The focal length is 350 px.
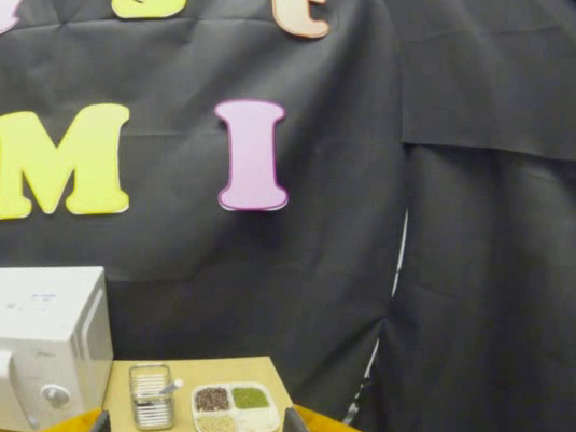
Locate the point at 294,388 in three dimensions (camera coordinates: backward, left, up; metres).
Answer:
(-0.967, -0.050, -0.600)

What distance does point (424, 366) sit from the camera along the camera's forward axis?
83.9cm

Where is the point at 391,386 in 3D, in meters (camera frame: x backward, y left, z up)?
(-0.938, -0.363, -0.565)

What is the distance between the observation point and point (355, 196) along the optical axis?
0.957 metres

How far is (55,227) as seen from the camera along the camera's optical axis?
2.279 ft

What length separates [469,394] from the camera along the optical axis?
673mm

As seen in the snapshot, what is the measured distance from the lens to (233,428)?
1.577 feet

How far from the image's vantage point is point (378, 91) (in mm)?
949

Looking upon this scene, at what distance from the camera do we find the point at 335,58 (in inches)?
35.00

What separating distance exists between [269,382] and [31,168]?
0.803 m

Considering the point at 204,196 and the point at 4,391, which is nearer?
the point at 4,391

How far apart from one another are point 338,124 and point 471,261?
51.9 centimetres

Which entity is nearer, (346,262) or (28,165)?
(28,165)

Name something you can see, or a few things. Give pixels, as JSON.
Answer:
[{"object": "small wire-mesh basket", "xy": [151, 398]}]

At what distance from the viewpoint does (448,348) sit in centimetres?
78.1

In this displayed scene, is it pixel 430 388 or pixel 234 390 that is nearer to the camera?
pixel 234 390

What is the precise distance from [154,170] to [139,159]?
4.8 centimetres

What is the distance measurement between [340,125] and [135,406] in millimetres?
905
